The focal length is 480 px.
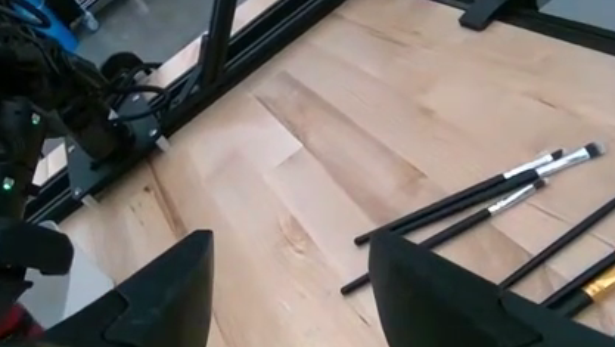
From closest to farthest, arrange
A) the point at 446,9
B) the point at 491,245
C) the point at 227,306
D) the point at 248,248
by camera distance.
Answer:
the point at 491,245 → the point at 227,306 → the point at 248,248 → the point at 446,9

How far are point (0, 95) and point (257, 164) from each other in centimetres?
22.0

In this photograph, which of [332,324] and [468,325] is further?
[332,324]

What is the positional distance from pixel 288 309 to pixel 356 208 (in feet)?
0.290

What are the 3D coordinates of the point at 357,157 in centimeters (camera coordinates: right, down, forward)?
(3.9, -1.3, 39.3)

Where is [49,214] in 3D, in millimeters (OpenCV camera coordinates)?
(-302, 49, 526)

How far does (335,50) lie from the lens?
508 mm

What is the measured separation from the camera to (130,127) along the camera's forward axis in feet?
1.786

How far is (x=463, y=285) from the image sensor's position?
0.258 feet

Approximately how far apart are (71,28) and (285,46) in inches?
157.71

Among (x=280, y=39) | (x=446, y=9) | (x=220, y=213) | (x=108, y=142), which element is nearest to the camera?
(x=220, y=213)

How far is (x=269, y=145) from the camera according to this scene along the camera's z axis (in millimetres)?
452

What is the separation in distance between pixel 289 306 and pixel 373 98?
202 mm

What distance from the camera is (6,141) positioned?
0.332m

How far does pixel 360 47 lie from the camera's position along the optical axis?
49.2 centimetres

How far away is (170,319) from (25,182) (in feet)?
1.104

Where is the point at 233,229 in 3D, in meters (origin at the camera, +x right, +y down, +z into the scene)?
(-0.063, 0.047, 0.399)

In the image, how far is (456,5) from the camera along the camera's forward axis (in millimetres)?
469

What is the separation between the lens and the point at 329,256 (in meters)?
0.342

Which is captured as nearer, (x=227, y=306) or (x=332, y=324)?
(x=332, y=324)

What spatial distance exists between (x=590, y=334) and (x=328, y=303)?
0.857 feet

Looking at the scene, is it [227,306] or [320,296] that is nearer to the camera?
[320,296]

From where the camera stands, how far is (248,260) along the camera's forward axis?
0.370m
